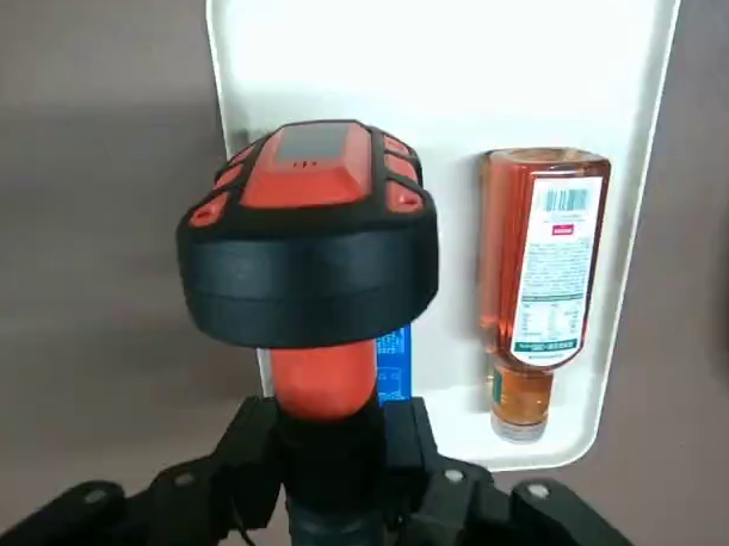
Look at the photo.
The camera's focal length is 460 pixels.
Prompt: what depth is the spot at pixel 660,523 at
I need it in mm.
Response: It's about 436 mm away.

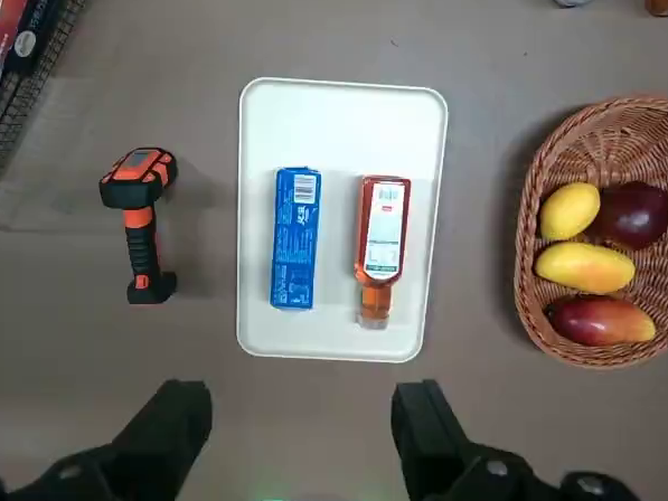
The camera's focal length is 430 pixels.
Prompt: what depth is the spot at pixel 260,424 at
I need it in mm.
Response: It's about 652 mm away.

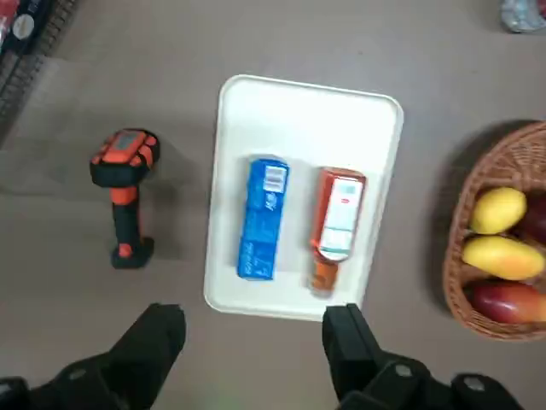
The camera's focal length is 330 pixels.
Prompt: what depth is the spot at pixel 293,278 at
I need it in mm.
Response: It's about 554 mm away.

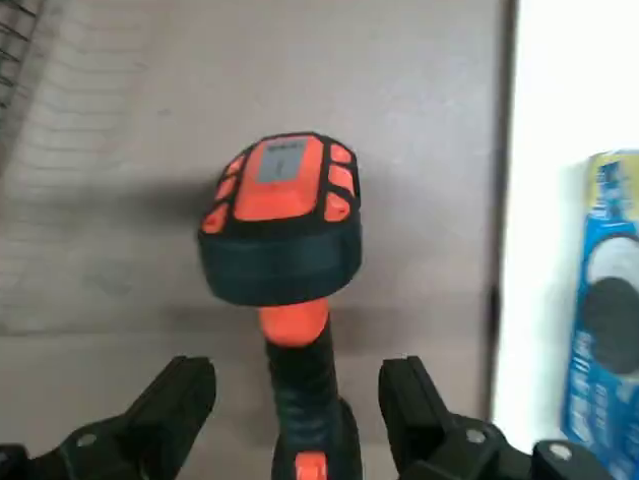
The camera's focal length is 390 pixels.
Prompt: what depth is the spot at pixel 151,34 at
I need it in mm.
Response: It's about 216 mm away.

